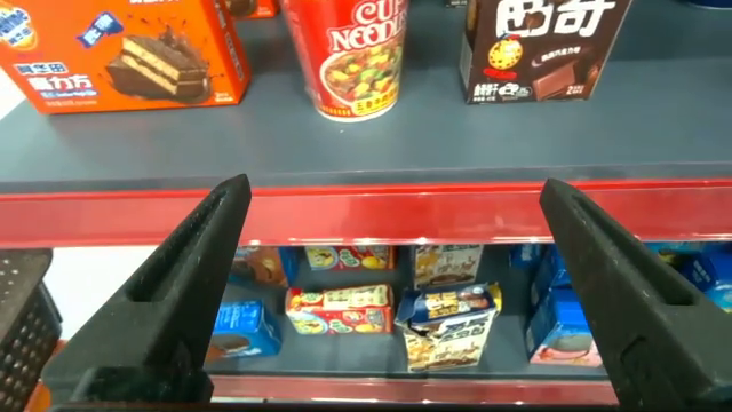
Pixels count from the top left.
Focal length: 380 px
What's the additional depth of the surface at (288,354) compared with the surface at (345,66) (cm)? Approx. 31.6 cm.
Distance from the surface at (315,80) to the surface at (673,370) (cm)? Approx. 23.1 cm.
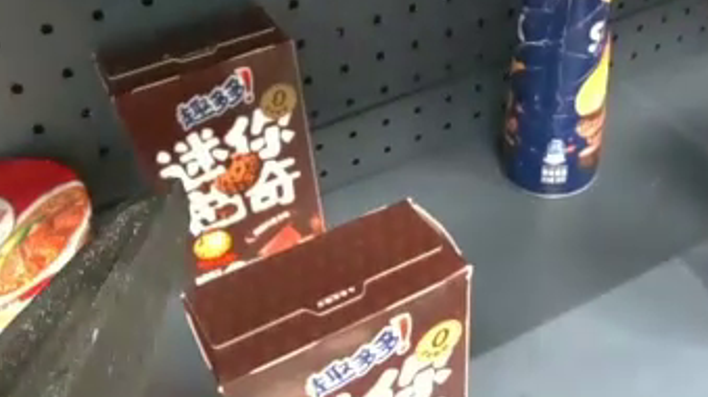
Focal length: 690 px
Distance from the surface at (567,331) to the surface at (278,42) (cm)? Approx. 22.0 cm.
